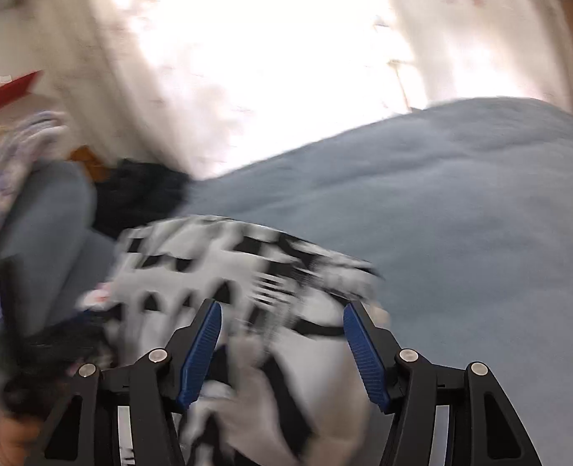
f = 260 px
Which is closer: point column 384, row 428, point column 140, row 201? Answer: point column 384, row 428
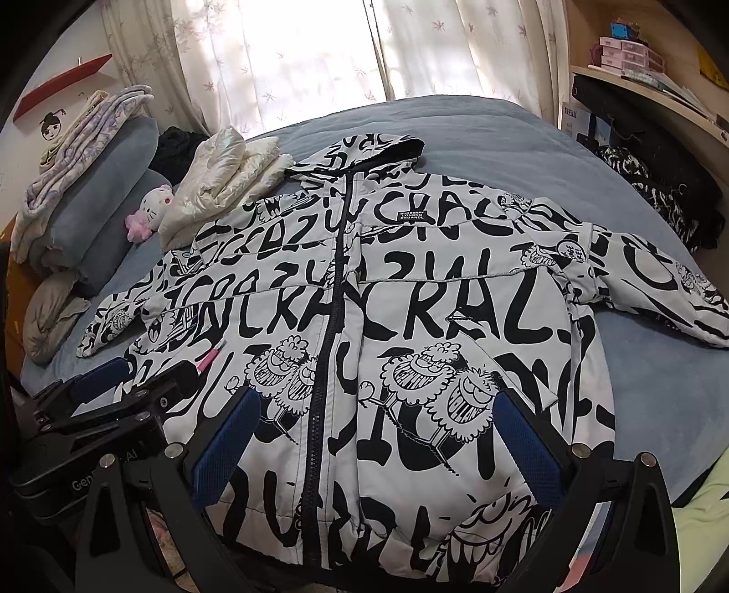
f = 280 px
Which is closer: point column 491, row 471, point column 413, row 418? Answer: point column 491, row 471
